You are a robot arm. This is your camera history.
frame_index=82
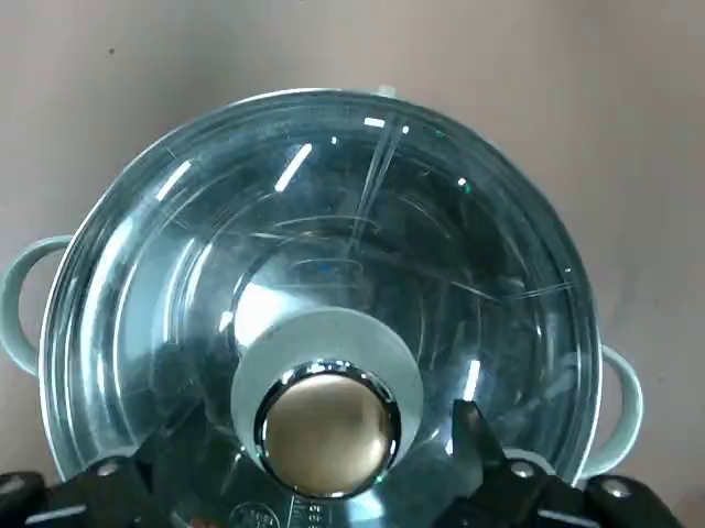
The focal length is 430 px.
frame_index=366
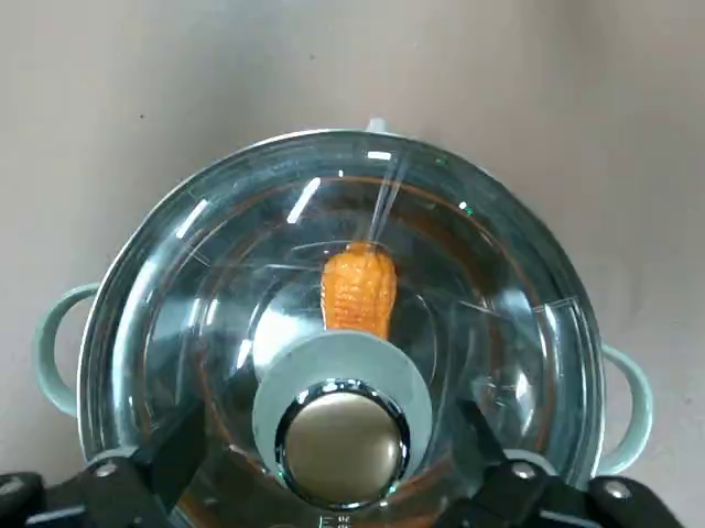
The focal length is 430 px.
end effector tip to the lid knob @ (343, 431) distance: 0.04 m
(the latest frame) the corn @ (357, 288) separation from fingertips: 0.07 m
